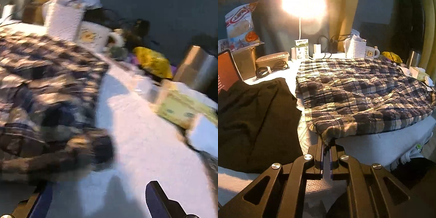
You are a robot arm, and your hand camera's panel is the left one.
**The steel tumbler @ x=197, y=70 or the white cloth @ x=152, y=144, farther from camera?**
The steel tumbler is the farther one.

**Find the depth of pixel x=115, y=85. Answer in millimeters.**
I'd say 350 millimeters.

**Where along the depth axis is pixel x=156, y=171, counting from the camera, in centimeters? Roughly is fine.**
Approximately 19 centimeters.

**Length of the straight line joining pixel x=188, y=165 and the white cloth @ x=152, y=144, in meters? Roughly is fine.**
It's about 0.06 meters.

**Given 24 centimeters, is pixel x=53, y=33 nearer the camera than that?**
No

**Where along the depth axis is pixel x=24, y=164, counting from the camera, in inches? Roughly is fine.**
I'd estimate 4 inches.

